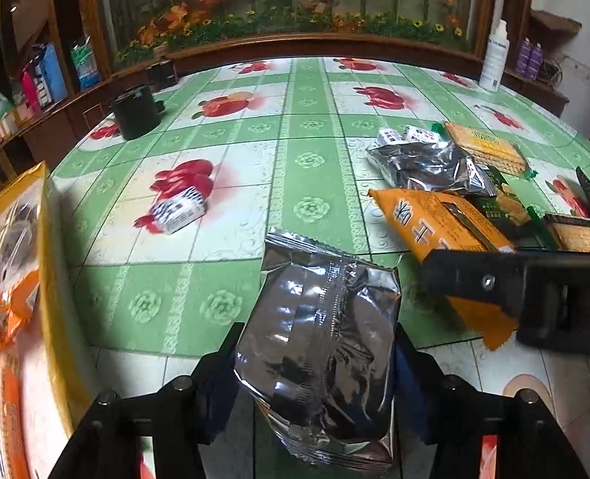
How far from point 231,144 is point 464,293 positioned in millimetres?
226

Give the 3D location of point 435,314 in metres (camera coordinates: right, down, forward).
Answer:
(0.071, 0.038, 0.123)

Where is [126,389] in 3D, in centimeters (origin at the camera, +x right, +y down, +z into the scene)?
(-8.7, 7.3, 10.5)

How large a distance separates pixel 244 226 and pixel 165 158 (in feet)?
0.450

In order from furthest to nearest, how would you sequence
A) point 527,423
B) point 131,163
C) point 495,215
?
point 131,163 → point 495,215 → point 527,423

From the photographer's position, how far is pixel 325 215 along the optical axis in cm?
17.3

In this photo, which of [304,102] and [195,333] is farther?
[304,102]

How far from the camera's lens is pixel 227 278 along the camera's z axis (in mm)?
147

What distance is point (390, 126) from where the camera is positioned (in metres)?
0.256

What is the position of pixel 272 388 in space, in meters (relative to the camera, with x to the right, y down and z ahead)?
(-0.008, 0.051, 0.084)

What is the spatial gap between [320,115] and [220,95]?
17.3 cm

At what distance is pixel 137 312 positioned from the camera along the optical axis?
13.5cm

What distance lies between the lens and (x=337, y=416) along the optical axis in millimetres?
77

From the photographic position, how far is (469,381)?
0.098m

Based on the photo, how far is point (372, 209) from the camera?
0.174 m

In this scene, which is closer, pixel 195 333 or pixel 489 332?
pixel 489 332

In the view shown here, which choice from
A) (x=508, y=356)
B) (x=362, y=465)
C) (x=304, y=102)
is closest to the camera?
(x=362, y=465)

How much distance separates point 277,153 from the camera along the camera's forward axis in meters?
0.225

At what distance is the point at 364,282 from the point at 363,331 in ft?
0.070

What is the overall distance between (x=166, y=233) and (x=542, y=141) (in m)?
0.489

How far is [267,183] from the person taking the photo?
0.199 metres

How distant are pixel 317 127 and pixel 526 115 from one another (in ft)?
1.391

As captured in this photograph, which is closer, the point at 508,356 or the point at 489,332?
the point at 489,332
